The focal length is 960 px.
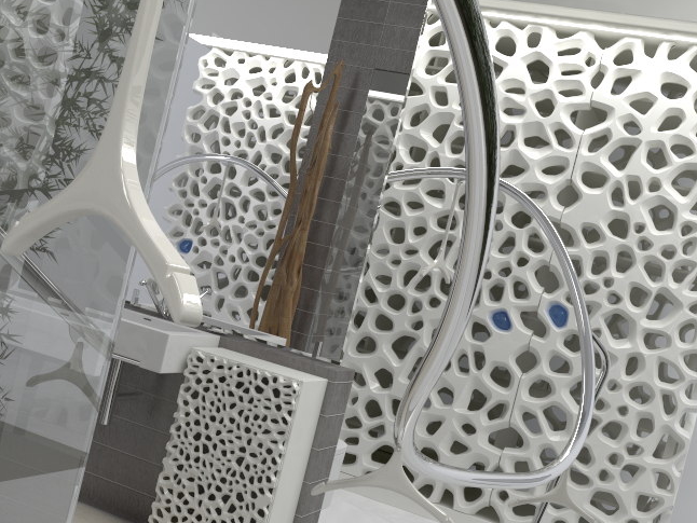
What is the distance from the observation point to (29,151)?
1852 millimetres

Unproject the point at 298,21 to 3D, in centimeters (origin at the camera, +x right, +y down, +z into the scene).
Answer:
(-21, -100, 399)

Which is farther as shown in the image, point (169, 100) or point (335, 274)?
point (335, 274)

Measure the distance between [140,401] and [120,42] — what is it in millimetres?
2214

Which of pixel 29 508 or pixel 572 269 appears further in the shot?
pixel 572 269

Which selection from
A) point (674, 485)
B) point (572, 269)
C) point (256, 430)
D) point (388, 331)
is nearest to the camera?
point (256, 430)

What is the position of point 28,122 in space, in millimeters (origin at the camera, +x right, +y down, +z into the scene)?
(-614, -267, 1831)

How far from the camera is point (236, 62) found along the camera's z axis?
160 inches

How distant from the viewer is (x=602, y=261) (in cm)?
637

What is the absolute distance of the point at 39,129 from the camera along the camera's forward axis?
1864 millimetres

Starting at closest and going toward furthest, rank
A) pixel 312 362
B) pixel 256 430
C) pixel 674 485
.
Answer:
pixel 256 430 → pixel 312 362 → pixel 674 485

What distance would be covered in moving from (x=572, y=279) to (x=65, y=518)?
3036 millimetres

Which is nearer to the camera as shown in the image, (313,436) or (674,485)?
(313,436)

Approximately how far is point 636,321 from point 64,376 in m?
4.15

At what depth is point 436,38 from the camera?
22.4 ft

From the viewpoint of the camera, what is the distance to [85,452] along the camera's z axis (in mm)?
2242

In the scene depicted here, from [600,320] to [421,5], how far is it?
8.44 ft

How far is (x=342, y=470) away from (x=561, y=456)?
2.51 m

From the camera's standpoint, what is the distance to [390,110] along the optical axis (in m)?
3.81

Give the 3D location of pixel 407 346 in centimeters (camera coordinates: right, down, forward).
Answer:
(45, 65, 725)

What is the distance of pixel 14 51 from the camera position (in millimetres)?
1759

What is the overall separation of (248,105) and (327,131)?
1.26ft

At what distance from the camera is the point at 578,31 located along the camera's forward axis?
19.2ft
